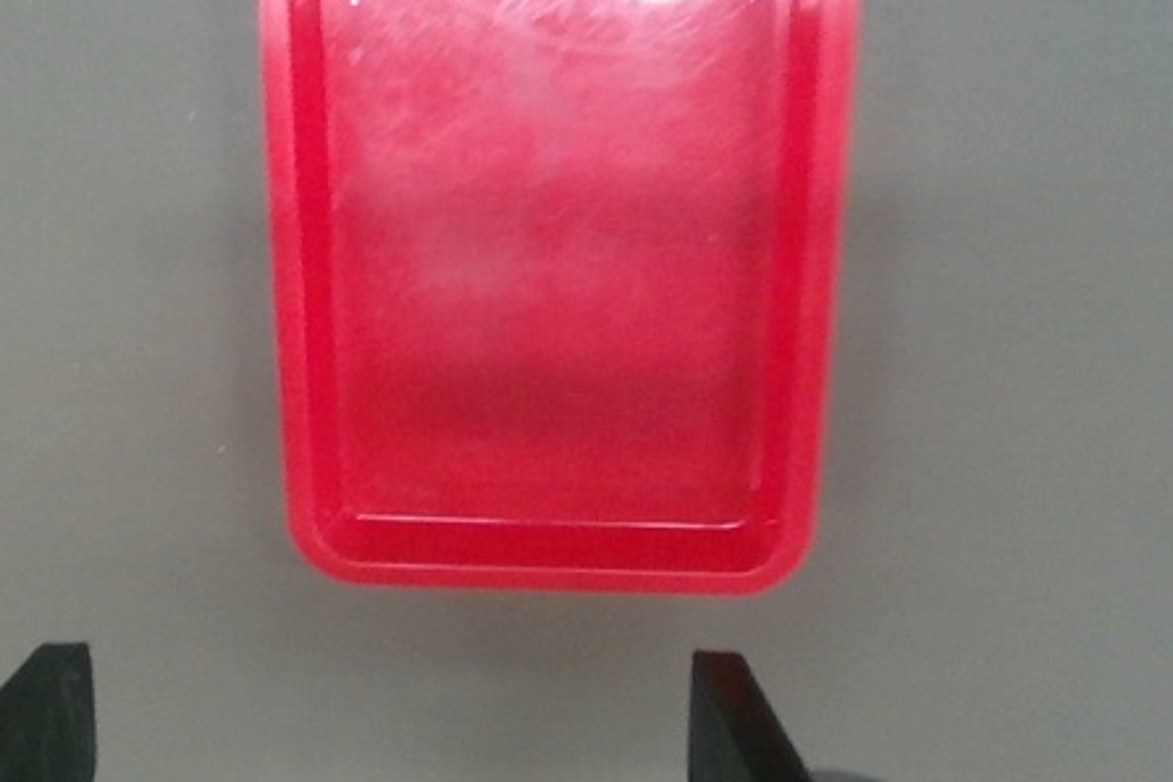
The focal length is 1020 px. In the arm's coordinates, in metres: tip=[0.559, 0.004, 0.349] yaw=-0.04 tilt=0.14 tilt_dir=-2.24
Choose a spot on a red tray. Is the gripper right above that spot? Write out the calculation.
Red tray: pixel (557, 116)
Going straight down, the gripper lands at: (498, 262)
Gap right in the image ≈ 0.029 m
Gap up in the image ≈ 0.071 m
Image right, in the arm's axes = (cos(yaw), sin(yaw)) = (cos(-0.04), sin(-0.04)) = (0.999, -0.040)
Image up, in the arm's axes = (-sin(yaw), cos(yaw)) = (0.040, 0.999)
Move = gap right * image right + gap up * image up = 0.029 * (0.999, -0.040) + 0.071 * (0.040, 0.999) = (0.032, 0.070) m
New position = tip + move = (0.559, 0.004) + (0.032, 0.070) = (0.591, 0.074) m
Length of the move = sqrt(0.032^2 + 0.070^2) = 0.077 m
Lined up (within 0.02 m)? 0.077 >= 0.02, so no
